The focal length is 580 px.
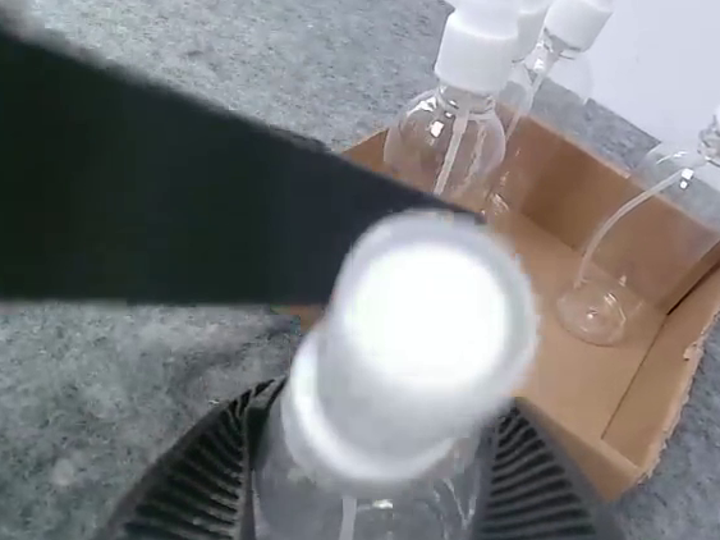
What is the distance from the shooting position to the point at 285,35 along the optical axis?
40.1 centimetres

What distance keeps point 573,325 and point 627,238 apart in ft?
0.16

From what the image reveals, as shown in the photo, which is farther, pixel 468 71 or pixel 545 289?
pixel 545 289

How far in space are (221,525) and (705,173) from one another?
0.660ft

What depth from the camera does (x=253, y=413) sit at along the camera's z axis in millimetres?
110

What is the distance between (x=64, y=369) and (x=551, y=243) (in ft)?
0.79

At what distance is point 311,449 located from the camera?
0.319 ft

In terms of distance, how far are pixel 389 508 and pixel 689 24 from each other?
42.2cm

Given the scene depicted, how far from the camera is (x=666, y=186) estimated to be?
0.716 feet

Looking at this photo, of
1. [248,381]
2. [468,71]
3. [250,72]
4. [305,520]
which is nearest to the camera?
[305,520]

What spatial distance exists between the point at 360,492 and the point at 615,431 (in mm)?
162

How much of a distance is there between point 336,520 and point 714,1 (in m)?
0.43

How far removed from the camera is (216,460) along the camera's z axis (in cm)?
9.8

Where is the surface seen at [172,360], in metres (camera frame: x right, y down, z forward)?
(-0.070, 0.034, 0.220)

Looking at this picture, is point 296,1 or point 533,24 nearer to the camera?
point 533,24

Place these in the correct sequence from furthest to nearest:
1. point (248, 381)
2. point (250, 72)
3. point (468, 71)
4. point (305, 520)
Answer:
1. point (250, 72)
2. point (248, 381)
3. point (468, 71)
4. point (305, 520)

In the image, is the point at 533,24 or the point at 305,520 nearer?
the point at 305,520

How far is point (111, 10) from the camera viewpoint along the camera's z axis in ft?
1.21

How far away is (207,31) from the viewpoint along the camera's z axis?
37.9 centimetres

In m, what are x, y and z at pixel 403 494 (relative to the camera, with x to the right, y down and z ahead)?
(0.007, 0.038, 0.098)

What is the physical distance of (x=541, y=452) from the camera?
0.10m

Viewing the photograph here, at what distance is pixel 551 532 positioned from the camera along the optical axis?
0.08m

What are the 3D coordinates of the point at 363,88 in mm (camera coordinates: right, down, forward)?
(3, -119, 379)
